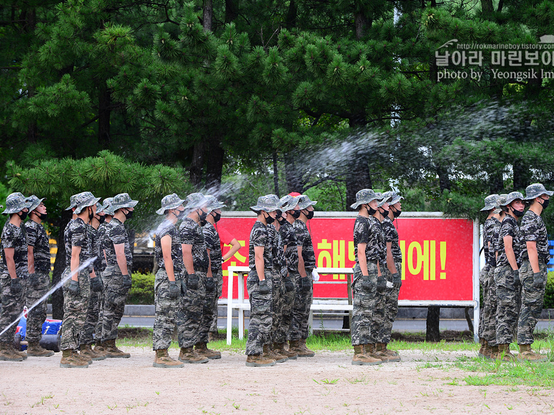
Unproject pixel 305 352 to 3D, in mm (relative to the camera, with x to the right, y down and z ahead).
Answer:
(431, 2216, 19685)

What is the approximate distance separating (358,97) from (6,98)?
7.32 m

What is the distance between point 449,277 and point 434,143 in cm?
256

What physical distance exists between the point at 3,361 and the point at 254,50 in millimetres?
8362

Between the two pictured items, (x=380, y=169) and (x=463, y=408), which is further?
(x=380, y=169)

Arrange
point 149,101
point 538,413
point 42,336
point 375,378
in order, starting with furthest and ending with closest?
point 149,101 > point 42,336 > point 375,378 > point 538,413

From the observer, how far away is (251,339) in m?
17.1

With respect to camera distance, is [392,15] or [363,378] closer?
[363,378]

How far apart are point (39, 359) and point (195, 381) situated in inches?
200

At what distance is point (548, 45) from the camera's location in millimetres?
22947

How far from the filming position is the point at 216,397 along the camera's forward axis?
12990mm

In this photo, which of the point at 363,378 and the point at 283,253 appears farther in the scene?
the point at 283,253

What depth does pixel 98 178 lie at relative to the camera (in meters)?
23.2

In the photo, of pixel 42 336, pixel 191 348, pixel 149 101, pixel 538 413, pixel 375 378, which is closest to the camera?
pixel 538 413

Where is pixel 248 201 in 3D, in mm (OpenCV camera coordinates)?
(-911, -204, 41602)

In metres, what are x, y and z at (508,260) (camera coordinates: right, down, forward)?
(3.07, 0.70, 17.02)

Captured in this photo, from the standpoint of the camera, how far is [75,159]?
89.1 feet

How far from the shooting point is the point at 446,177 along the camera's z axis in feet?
82.1

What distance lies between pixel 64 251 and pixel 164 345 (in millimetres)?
11401

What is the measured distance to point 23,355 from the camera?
61.7 feet

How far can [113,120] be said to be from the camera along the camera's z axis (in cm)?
3006

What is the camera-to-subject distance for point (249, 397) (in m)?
12.9

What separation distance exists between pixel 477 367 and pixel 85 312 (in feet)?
17.2
